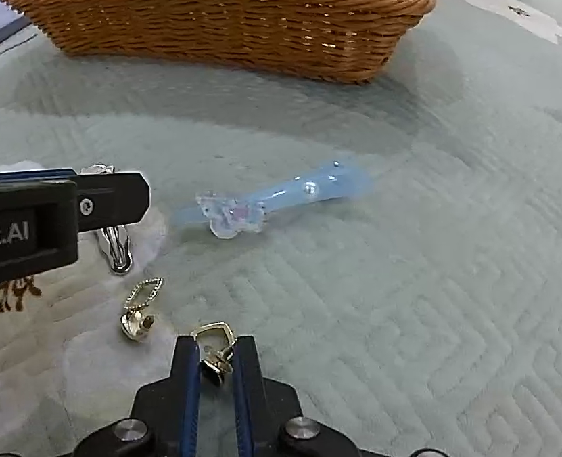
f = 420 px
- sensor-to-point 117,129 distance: 19.7 centimetres.
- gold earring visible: Y.
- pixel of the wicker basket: 218,16
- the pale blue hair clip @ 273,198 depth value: 15.7 centimetres.
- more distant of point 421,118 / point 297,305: Point 421,118.
